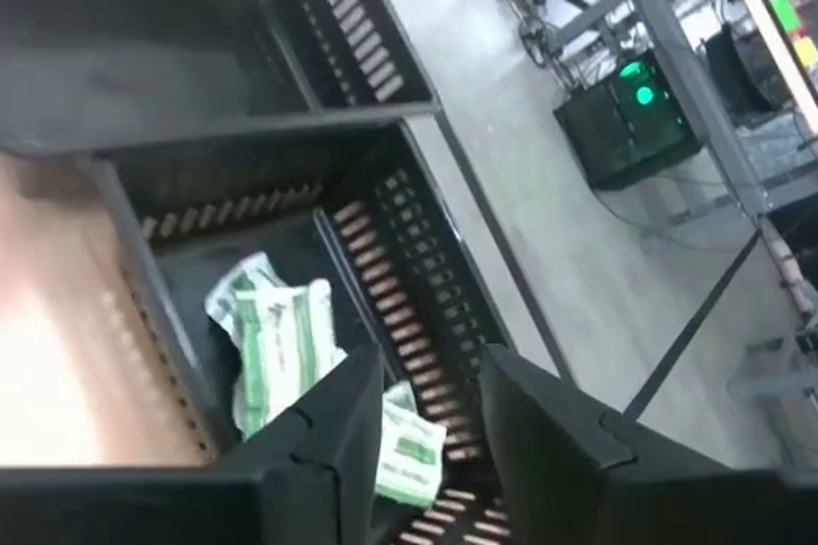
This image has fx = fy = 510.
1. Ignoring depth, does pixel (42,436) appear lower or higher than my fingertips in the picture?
lower
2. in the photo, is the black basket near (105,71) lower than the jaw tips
no
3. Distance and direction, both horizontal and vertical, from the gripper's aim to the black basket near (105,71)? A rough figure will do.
110 mm left / 61 mm up
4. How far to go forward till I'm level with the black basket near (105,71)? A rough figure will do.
97 mm
